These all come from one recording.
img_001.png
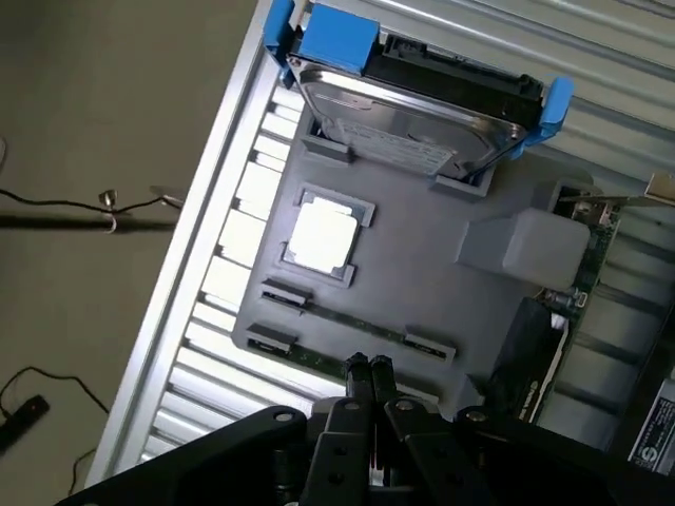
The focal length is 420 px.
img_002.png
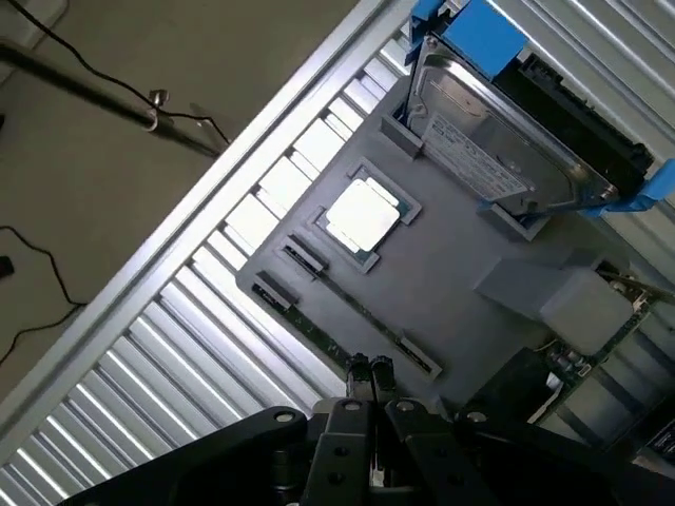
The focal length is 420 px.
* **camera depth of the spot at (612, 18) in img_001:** 294 mm
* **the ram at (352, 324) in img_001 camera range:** 302 mm
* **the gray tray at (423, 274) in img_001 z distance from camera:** 304 mm
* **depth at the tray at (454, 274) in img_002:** 306 mm
